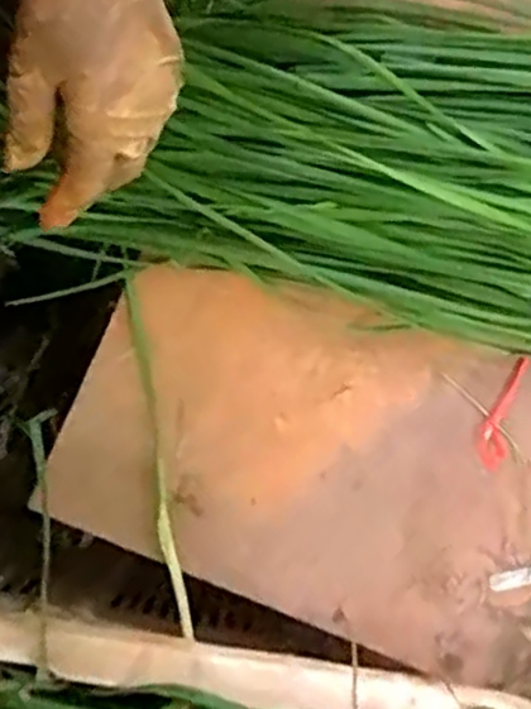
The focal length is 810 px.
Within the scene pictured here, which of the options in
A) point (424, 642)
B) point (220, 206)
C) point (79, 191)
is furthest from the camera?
point (424, 642)

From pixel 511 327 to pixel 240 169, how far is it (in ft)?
0.630

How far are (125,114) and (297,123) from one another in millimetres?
131

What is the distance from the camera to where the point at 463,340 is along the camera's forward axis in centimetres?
50.1

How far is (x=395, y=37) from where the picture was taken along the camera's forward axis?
477 mm

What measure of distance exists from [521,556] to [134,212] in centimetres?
31.7

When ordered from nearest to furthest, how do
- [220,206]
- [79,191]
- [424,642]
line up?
[79,191]
[220,206]
[424,642]

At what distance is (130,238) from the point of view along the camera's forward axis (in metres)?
0.502

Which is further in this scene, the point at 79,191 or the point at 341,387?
the point at 341,387

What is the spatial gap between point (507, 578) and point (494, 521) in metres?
0.034

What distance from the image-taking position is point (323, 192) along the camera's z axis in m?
0.474

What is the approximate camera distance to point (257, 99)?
18.54 inches

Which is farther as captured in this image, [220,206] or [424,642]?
[424,642]

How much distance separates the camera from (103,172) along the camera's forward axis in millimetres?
396

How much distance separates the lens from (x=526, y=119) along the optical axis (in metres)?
0.460

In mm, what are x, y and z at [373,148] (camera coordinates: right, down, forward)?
(64, -124, 468)

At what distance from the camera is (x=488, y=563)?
0.520 metres

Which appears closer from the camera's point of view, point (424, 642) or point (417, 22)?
point (417, 22)

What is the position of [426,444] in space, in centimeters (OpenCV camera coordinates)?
(10.0, 5.2, 51.3)

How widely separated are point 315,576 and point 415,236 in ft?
0.691

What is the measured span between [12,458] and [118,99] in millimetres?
526

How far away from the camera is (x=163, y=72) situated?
393 millimetres

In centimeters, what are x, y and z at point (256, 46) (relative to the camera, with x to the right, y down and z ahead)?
(-0.7, -19.1, 47.9)
